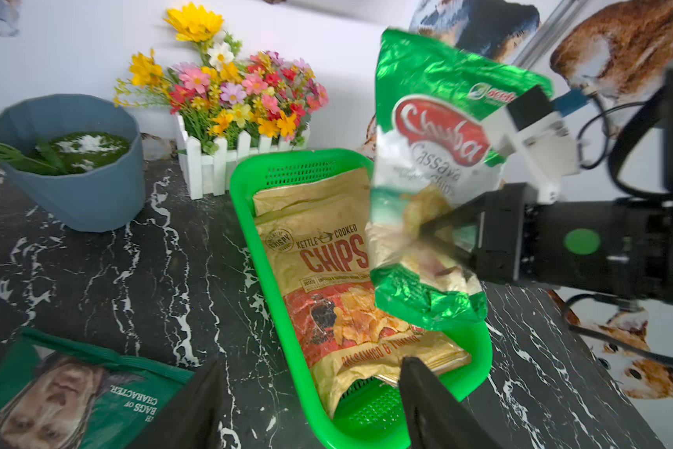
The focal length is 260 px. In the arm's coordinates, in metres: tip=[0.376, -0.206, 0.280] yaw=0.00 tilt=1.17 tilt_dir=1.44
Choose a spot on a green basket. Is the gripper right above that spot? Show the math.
Green basket: pixel (244, 221)
Going straight down, the gripper lands at: (242, 424)
Gap right in the image ≈ -0.040 m
Gap up in the image ≈ 0.191 m
Image right, in the arm's axes = (cos(yaw), sin(yaw)) = (cos(0.00), sin(0.00)) = (1.000, 0.000)
Image up, in the arm's axes = (-sin(yaw), cos(yaw)) = (0.000, 1.000)
Move = gap right × image right + gap up × image up = -0.040 × (1.000, 0.000) + 0.191 × (0.000, 1.000) = (-0.040, 0.191) m
Goal = tip + move = (0.376, -0.206) + (-0.040, 0.191) = (0.336, -0.015) m
Length of the move = √((-0.040)² + 0.191²) = 0.195 m
Lined up (within 0.02 m)? 0.195 ≥ 0.02, so no
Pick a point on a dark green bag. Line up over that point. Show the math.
Dark green bag: pixel (62, 396)
Going straight down, the gripper lands at: (242, 424)
Gap right in the image ≈ -0.174 m
Gap up in the image ≈ 0.015 m
Image right, in the arm's axes = (cos(yaw), sin(yaw)) = (cos(0.00), sin(0.00)) = (1.000, 0.000)
Image up, in the arm's axes = (-sin(yaw), cos(yaw)) = (0.000, 1.000)
Move = gap right × image right + gap up × image up = -0.174 × (1.000, 0.000) + 0.015 × (0.000, 1.000) = (-0.174, 0.015) m
Goal = tip + move = (0.376, -0.206) + (-0.174, 0.015) = (0.202, -0.191) m
Length of the move = √((-0.174)² + 0.015²) = 0.175 m
Lined up to begin with (within 0.02 m)? 0.175 ≥ 0.02, so no
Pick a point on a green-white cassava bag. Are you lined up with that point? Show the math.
Green-white cassava bag: pixel (436, 128)
Going straight down, the gripper lands at: (242, 424)
Gap right in the image ≈ 0.115 m
Gap up in the image ≈ 0.194 m
Image right, in the arm's axes = (cos(yaw), sin(yaw)) = (cos(0.00), sin(0.00)) = (1.000, 0.000)
Image up, in the arm's axes = (-sin(yaw), cos(yaw)) = (0.000, 1.000)
Move = gap right × image right + gap up × image up = 0.115 × (1.000, 0.000) + 0.194 × (0.000, 1.000) = (0.115, 0.194) m
Goal = tip + move = (0.376, -0.206) + (0.115, 0.194) = (0.491, -0.012) m
Length of the move = √(0.115² + 0.194²) = 0.226 m
Lined up (within 0.02 m)? 0.226 ≥ 0.02, so no
